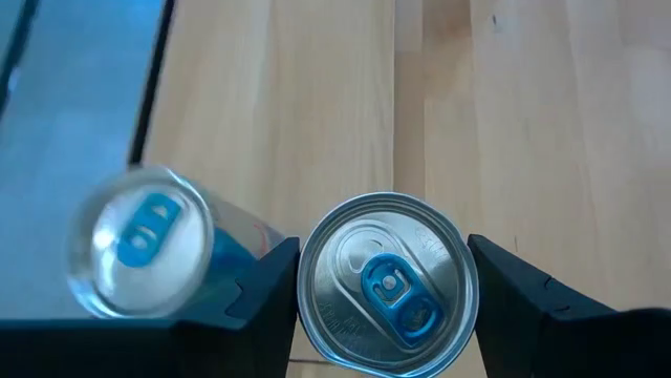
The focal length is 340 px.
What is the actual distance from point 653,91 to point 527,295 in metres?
0.361

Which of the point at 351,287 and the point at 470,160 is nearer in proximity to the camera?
the point at 351,287

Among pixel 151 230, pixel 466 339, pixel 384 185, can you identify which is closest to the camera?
pixel 466 339

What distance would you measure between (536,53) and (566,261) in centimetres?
19.7

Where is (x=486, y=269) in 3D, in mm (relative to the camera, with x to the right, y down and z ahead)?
(37, 19, 83)

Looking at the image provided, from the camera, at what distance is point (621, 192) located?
0.925ft

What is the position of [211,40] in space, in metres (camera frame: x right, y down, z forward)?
(-0.111, -0.133, 0.295)

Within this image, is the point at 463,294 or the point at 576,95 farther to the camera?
the point at 576,95

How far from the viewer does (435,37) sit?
33.4 cm

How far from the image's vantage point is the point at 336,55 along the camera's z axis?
28.3 centimetres

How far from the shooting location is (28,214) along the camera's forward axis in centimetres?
37.2

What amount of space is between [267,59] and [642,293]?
352 millimetres

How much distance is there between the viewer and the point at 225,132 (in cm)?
27.0

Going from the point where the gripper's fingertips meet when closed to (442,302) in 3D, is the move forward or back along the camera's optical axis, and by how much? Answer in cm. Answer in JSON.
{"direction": "back", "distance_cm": 2.0}

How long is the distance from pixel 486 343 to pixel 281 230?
182mm

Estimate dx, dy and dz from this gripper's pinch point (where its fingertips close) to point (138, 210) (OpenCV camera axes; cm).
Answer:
(-7.7, -1.3, 0.4)

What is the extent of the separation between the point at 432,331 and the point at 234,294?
0.052 meters

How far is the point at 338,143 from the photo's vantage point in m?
0.262

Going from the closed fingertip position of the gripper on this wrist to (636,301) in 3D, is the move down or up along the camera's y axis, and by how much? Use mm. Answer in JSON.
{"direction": "down", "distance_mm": 65}

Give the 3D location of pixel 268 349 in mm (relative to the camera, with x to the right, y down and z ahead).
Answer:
(-15, 34, 75)

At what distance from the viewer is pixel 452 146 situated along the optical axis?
0.991 feet

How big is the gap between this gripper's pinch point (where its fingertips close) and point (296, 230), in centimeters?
14.2

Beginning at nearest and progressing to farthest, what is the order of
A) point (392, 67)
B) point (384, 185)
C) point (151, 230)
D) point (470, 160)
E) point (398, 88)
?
point (151, 230) < point (384, 185) < point (392, 67) < point (470, 160) < point (398, 88)

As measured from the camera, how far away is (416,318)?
3.50 inches

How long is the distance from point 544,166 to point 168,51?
1.122 feet

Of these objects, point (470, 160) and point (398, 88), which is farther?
point (398, 88)

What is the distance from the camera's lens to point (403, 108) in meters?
0.315
